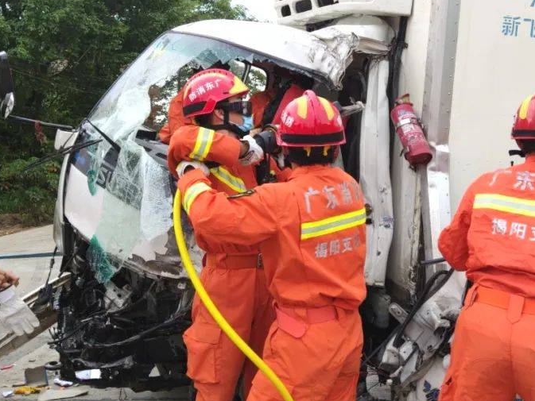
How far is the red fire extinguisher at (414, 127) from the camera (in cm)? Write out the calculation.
Edge pixels: (399, 97), (426, 164)
Physical span ≈ 38.1 cm
Apparent span = sqrt((426 - 399)^2 + (164 - 97)^2) = 72 px
Focal length ≈ 640 px
Distance = focal length * physical span / apparent span = 640 * 38.1 / 72 = 338.7 cm
